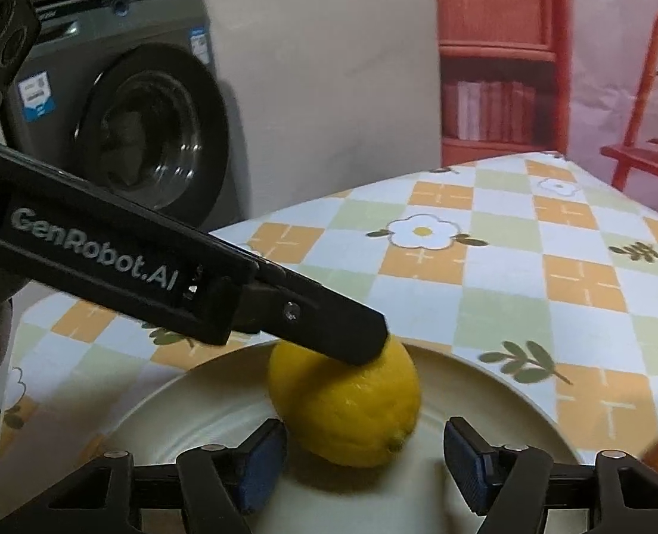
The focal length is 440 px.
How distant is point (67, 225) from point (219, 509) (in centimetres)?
6.1

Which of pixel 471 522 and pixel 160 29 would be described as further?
pixel 160 29

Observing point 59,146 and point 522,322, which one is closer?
point 522,322

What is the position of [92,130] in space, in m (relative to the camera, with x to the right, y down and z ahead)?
(-0.489, -0.293, 0.797)

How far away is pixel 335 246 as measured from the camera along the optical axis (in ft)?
1.12

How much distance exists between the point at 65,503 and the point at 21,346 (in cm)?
29.2

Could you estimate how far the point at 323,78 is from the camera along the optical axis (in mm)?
1106

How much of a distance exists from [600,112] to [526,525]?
2.504ft

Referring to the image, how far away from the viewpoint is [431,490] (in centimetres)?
16.0

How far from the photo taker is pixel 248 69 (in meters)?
1.15

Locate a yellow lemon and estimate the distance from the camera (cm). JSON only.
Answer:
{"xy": [353, 413], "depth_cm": 12.9}

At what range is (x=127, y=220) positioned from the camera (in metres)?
0.08

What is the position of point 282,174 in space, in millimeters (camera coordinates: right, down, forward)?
(-138, -277, 1301)

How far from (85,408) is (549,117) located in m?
0.75

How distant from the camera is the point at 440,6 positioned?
63.4cm

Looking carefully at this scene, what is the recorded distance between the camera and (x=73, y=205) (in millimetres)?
74

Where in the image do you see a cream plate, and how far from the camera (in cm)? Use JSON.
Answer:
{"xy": [195, 413], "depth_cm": 19.8}

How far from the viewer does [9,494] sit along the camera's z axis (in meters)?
0.17

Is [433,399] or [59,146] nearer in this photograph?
[433,399]
